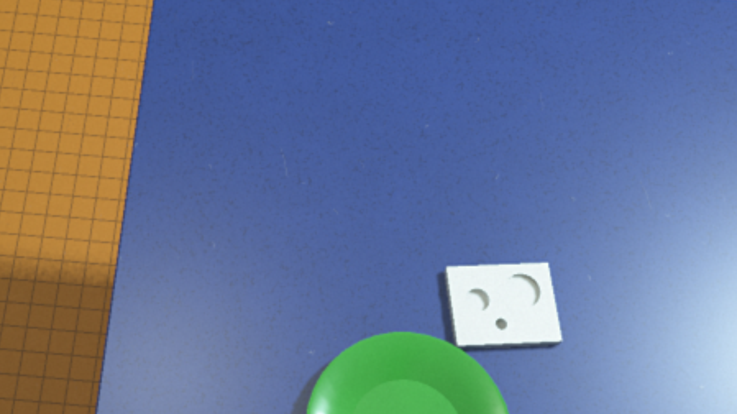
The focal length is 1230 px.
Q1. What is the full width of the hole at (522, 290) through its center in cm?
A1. 3.1

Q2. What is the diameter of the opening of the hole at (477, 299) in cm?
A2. 2.0

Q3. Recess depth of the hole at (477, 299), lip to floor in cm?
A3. 0.7

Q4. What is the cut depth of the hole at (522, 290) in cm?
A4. 0.6

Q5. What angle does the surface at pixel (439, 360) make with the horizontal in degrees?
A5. 21

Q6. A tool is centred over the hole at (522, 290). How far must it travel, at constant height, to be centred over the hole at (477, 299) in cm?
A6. 4.0

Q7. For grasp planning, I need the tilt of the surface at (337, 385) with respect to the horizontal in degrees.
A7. 21

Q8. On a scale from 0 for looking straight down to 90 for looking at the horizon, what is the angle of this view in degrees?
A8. 25

